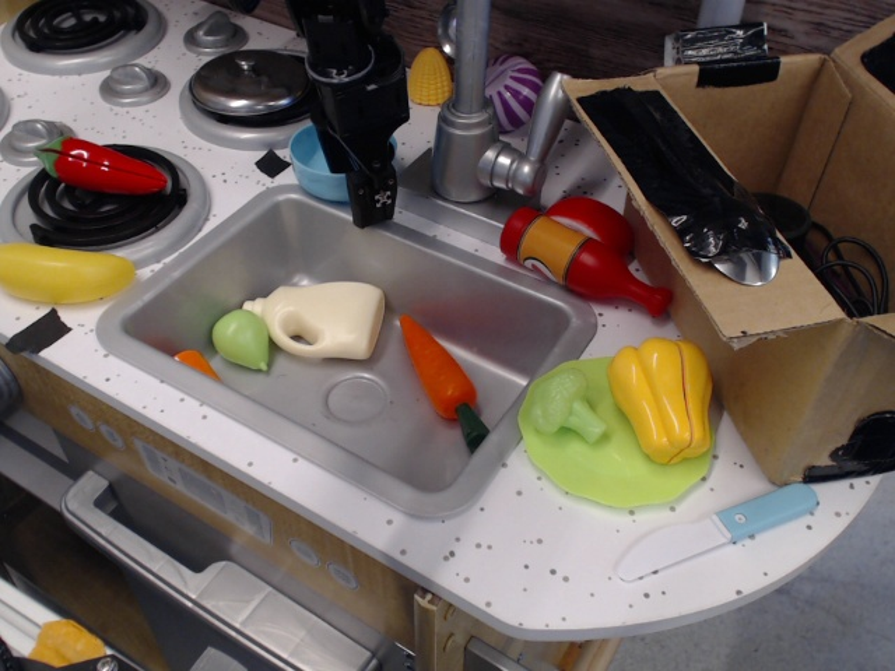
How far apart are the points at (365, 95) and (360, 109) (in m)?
0.010
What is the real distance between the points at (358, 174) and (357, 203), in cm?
1.9
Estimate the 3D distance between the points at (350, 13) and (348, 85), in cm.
4.1
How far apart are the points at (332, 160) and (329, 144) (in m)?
0.014
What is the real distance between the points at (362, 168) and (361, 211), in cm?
3.1
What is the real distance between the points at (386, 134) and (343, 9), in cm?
8.1
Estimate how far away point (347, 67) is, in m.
0.480
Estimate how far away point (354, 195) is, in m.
0.522
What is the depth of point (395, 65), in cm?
49.1
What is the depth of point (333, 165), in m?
0.583
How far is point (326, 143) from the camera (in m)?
0.566
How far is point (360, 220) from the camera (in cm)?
54.6
